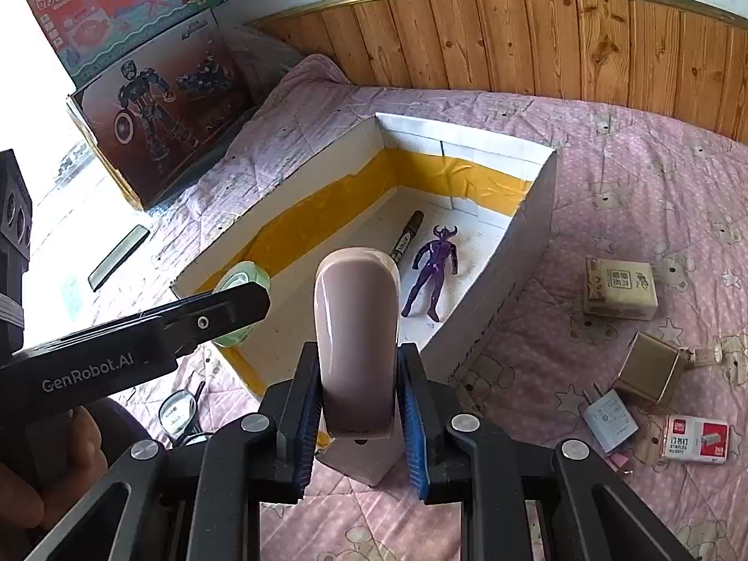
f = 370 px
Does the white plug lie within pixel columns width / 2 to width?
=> yes
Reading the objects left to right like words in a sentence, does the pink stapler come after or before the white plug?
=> before
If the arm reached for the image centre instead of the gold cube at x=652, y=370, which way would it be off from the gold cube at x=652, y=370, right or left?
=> left
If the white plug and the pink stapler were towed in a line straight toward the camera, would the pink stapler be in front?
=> yes
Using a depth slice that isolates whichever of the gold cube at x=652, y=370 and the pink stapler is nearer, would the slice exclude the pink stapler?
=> no
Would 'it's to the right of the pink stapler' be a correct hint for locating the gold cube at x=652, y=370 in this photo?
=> yes
